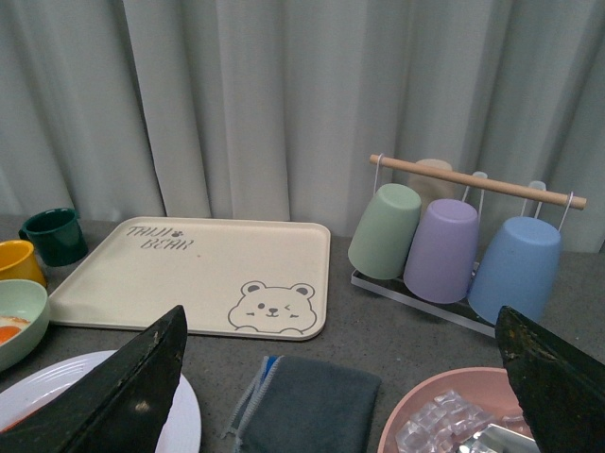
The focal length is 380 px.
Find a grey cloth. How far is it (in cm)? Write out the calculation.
Pixel: (303, 405)
Endpoints: (238, 404), (373, 404)
Size in the image = 373 - 238 = 135 px
True size ~ 13.6 cm
Depth = focal length * true size / size in the image = 380 * 13.6 / 135 = 38.3 cm
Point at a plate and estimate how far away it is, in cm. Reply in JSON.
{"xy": [39, 389], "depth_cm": 38.9}
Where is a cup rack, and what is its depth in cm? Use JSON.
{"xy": [458, 311], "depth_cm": 48.4}
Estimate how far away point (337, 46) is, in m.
0.516
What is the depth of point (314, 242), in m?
0.658
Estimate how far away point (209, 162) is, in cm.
65.3
